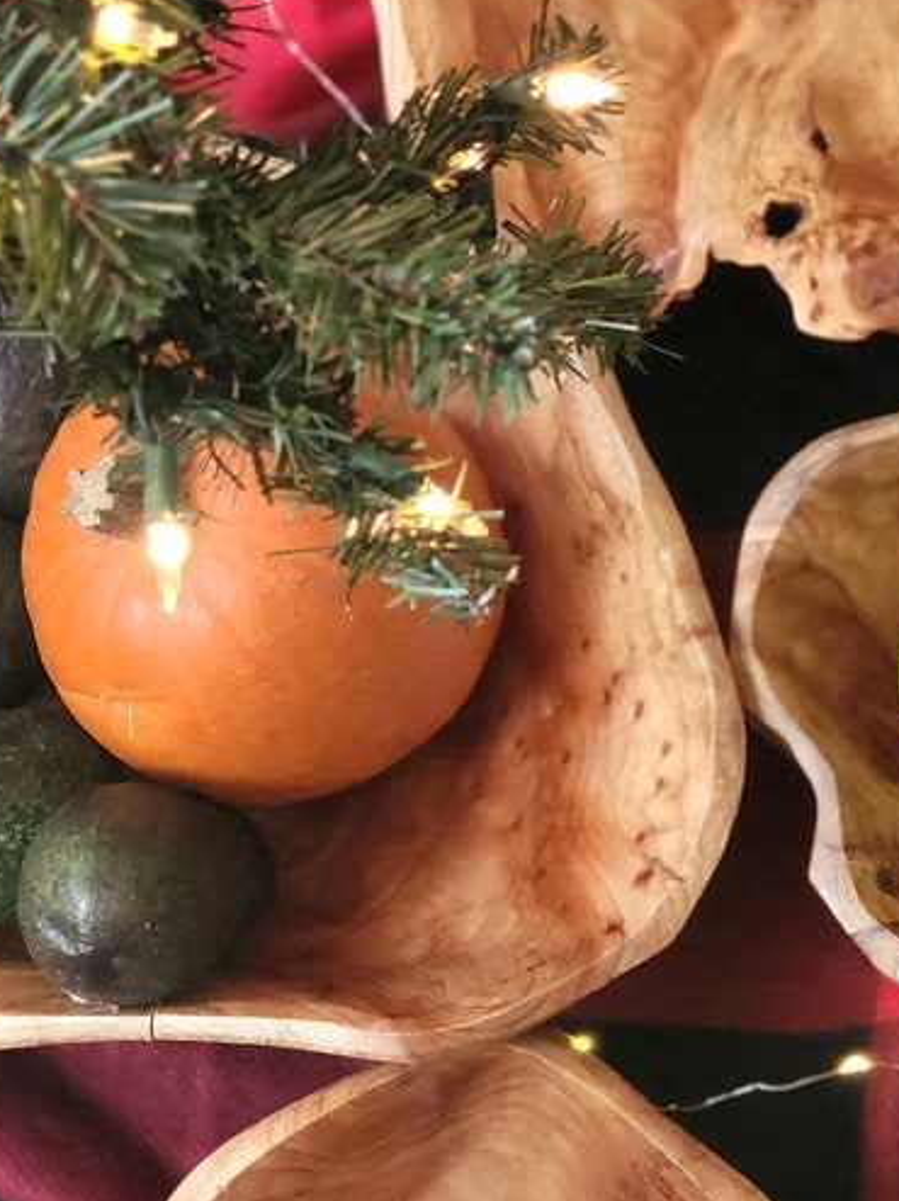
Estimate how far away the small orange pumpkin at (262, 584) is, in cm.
70.9
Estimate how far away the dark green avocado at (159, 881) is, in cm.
70.8
